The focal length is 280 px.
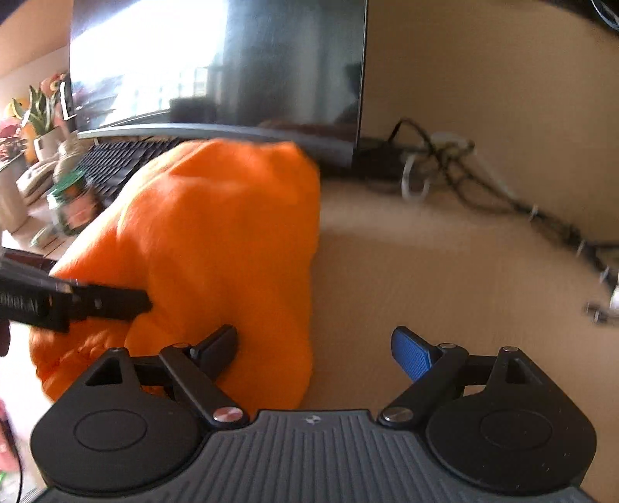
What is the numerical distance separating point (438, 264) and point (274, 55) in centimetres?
24.6

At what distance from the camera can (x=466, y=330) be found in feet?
0.652

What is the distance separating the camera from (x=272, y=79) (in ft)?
0.713

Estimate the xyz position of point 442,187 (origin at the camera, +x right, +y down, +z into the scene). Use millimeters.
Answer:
(177, -96, 340)

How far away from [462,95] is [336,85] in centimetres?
18.8

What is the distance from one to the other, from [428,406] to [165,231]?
135mm

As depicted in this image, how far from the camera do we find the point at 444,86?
0.270 metres

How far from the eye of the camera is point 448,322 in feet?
0.677

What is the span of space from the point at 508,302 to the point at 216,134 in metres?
0.332

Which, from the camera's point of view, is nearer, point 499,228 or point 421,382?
point 421,382

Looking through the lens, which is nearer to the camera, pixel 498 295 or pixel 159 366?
pixel 159 366

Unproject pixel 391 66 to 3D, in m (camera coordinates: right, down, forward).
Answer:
(0.103, -0.242, 0.287)

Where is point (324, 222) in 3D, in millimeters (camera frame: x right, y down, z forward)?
(17, -41, 316)

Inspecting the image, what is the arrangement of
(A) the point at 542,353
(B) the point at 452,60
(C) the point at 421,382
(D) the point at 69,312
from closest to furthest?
(C) the point at 421,382
(D) the point at 69,312
(A) the point at 542,353
(B) the point at 452,60

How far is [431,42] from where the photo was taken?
0.242m

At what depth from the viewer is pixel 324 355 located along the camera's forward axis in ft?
0.648

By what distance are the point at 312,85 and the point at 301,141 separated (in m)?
0.051

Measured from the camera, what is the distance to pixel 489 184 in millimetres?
302

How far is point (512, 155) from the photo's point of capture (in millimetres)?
267

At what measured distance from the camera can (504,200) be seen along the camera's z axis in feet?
0.981

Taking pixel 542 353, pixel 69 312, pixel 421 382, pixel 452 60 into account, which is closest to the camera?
pixel 421 382

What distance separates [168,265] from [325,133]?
0.164m

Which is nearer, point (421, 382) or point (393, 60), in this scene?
point (421, 382)
